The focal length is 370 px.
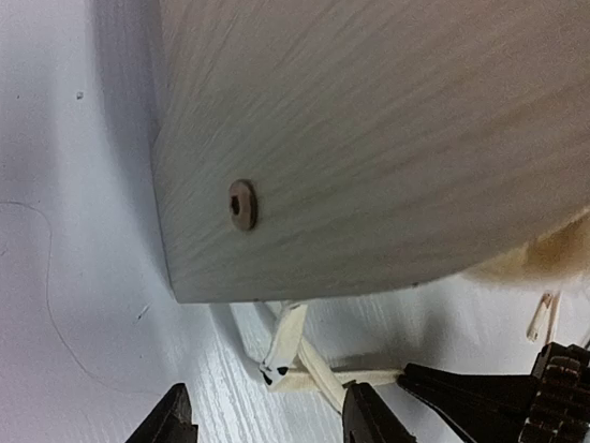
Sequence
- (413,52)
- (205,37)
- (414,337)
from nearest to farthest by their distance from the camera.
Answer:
1. (413,52)
2. (205,37)
3. (414,337)

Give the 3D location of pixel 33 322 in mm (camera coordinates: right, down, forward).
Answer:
(-120, 48, 135)

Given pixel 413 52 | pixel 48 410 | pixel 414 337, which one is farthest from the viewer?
pixel 414 337

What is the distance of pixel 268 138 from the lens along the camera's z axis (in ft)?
0.243

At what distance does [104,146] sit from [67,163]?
0.071ft

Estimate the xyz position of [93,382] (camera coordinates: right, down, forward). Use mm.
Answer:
(-93, 76, 141)

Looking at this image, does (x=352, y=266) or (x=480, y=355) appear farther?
(x=480, y=355)

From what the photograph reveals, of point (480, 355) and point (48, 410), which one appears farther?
point (480, 355)

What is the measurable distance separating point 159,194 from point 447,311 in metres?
0.205

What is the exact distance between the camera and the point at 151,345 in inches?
6.19

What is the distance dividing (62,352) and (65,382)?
0.048 ft

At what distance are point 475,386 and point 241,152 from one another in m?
0.179

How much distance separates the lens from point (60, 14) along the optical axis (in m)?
0.165

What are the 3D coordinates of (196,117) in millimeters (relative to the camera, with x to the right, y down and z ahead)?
(-31, -33, 110)

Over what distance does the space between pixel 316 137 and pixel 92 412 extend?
0.534ft

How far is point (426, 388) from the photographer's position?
19.0 centimetres

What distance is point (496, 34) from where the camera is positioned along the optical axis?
32 mm

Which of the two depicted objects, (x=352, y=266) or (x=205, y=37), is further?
(x=205, y=37)

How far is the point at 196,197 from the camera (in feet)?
0.386

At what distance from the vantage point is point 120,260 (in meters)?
0.159

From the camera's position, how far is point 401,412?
0.208 meters

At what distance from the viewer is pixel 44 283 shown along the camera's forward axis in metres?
0.141

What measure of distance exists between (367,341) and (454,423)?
0.073 m
